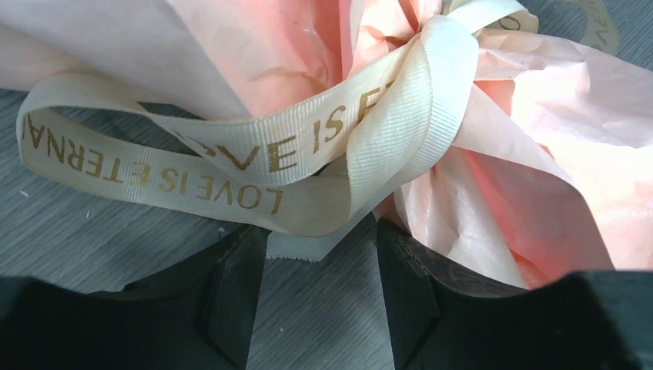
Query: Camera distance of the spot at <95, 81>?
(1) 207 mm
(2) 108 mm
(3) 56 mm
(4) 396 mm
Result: 2
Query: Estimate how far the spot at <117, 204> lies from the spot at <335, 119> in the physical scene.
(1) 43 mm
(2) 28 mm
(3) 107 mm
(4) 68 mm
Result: 3
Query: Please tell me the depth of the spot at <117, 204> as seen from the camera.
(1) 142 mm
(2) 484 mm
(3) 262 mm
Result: 1
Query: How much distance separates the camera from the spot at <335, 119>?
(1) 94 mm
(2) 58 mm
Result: 1
